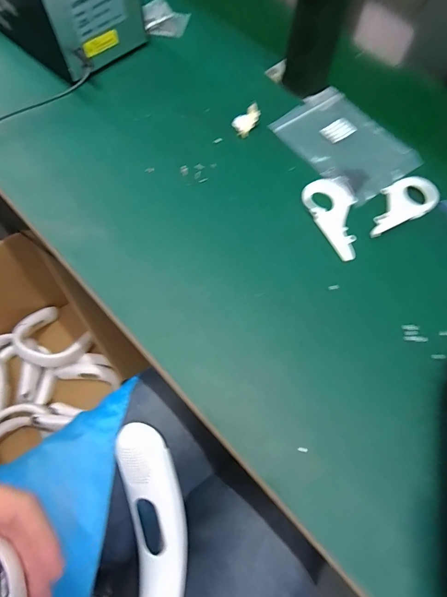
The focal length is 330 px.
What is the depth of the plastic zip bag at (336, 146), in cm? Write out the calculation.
Edge pixels: (296, 107), (393, 183)
True size ≈ 14.3 cm
Apparent size = √((393 - 296)² + (183 - 107)²) = 123 px
Depth = focal length × true size / apparent size = 330 × 14.3 / 123 = 38.4 cm
